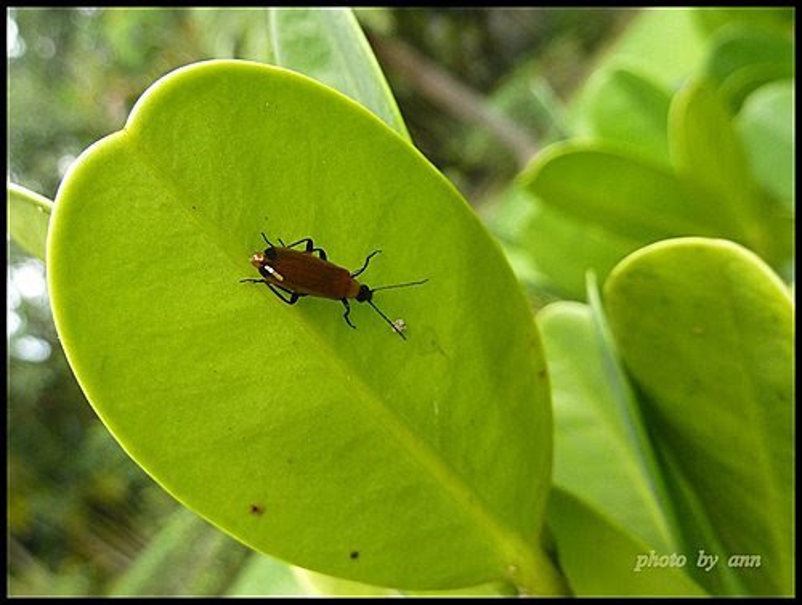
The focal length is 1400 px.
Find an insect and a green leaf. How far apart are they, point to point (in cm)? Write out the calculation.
Insect: at (316, 276), depth ≈ 14.4 cm
Green leaf: at (299, 369), depth ≈ 13.7 cm
Offset in the image plane ≈ 0.9 cm
Depth offset = 14.4 − 13.7 = 0.7 cm
Straight-line distance = √(offset in the image plane² + depth offset²) = √(0.9² + 0.7²) = 1.1 cm
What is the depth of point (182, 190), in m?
0.131
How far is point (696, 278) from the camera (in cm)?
15.5
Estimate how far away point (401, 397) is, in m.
0.142
